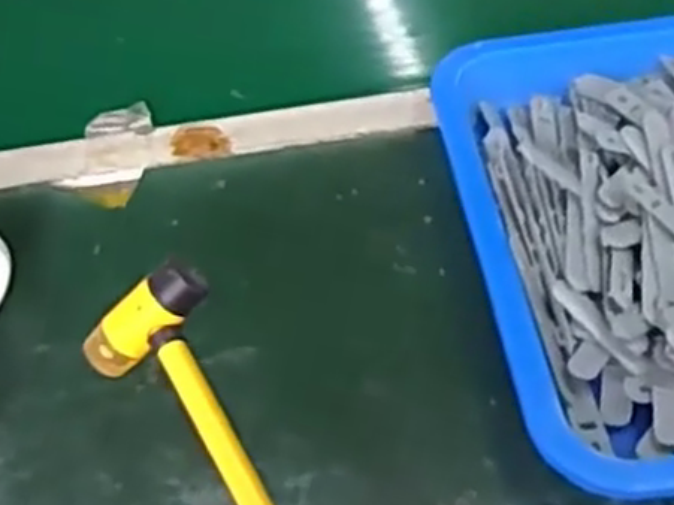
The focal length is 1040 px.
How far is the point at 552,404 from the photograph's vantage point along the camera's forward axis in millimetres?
489

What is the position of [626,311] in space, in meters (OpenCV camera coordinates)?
(0.142, 0.029, 0.522)

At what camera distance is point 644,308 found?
52.4 cm

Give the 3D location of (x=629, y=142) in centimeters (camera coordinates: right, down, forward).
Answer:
(16.3, -6.1, 59.6)

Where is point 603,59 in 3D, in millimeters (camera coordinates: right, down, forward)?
(175, -128, 708)

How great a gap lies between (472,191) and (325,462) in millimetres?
174

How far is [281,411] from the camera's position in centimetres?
53.4

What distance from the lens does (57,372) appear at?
0.562m

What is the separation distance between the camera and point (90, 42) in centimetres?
133.6

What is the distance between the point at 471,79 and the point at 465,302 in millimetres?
168

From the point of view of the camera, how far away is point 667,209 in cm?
56.3

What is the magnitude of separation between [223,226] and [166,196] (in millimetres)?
44

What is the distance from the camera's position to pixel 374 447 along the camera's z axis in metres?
0.519

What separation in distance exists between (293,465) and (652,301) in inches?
7.67

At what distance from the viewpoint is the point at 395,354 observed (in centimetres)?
56.1

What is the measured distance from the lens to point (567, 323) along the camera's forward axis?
0.534 metres
